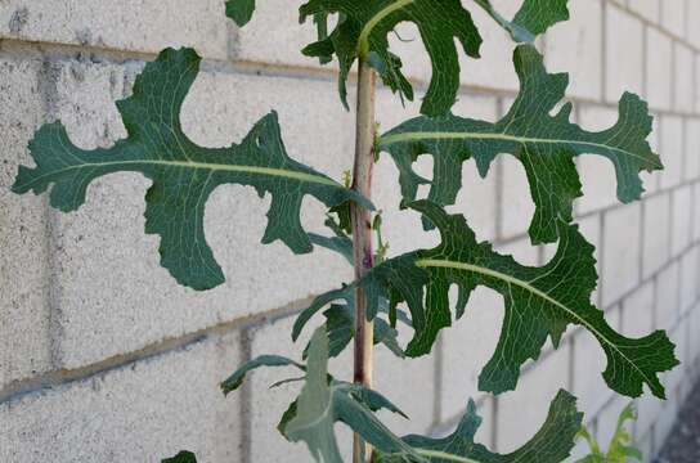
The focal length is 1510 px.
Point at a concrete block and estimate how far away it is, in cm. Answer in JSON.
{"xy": [133, 257], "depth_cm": 104.4}
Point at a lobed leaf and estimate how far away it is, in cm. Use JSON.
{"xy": [521, 304], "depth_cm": 83.7}
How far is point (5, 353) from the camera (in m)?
0.94
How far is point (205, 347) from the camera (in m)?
1.14
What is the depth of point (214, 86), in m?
1.12
